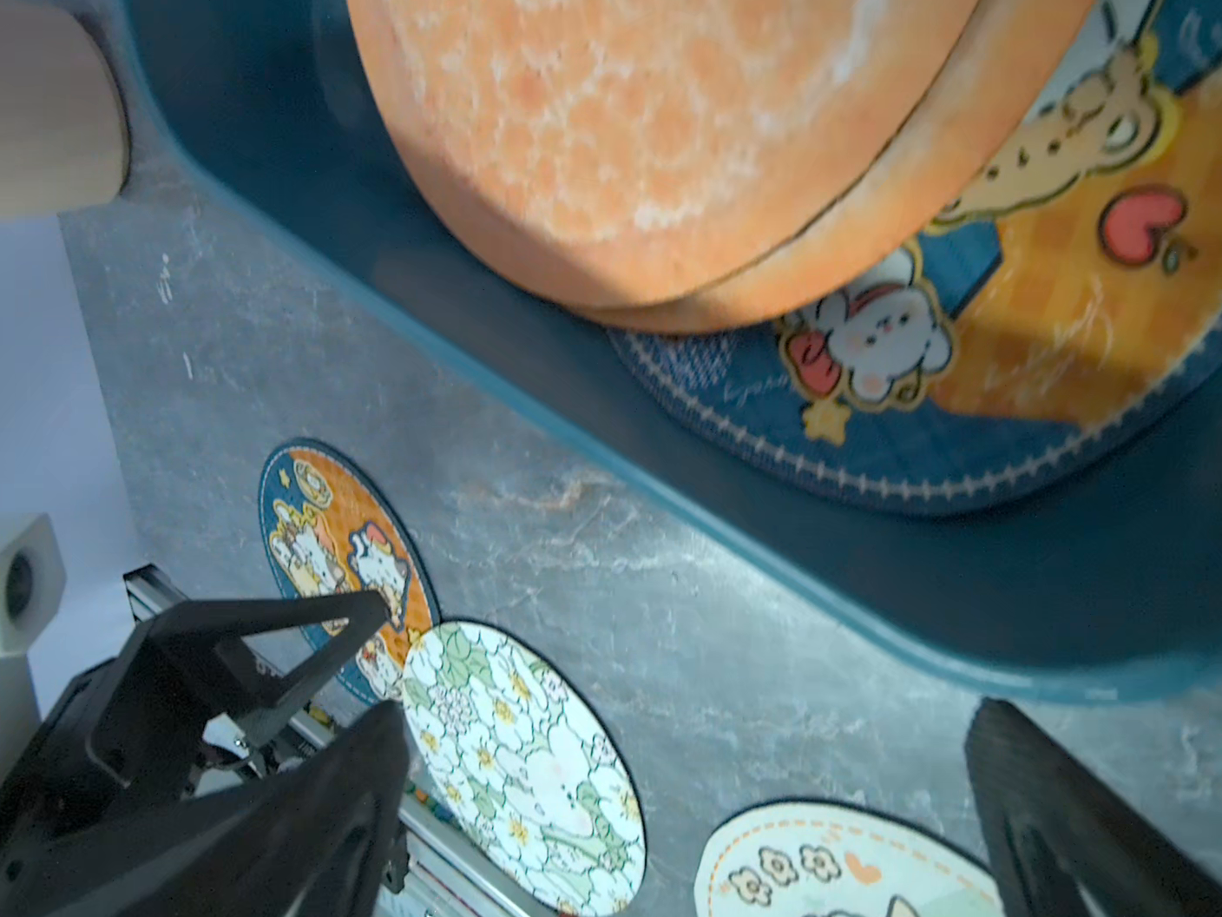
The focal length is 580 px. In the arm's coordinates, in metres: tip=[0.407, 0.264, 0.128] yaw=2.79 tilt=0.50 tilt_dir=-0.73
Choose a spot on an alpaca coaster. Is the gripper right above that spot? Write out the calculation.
Alpaca coaster: pixel (1094, 271)
Spot straight below the gripper: (843, 483)
Offset right in the image ≈ 0.057 m
Offset up in the image ≈ 0.068 m
Image right, in the arm's axes = (cos(yaw), sin(yaw)) = (cos(2.79), sin(2.79)) = (-0.939, 0.344)
Image up, in the arm's axes = (-sin(yaw), cos(yaw)) = (-0.344, -0.939)
Move = offset right × image right + offset up × image up = 0.057 × (-0.939, 0.344) + 0.068 × (-0.344, -0.939) = (-0.077, -0.044) m
Target = tip + move = (0.407, 0.264) + (-0.077, -0.044) = (0.330, 0.220) m
Distance to move = √((-0.077)² + (-0.044)²) = 0.089 m
Lined up (within 0.02 m)? 0.089 ≥ 0.02, so no
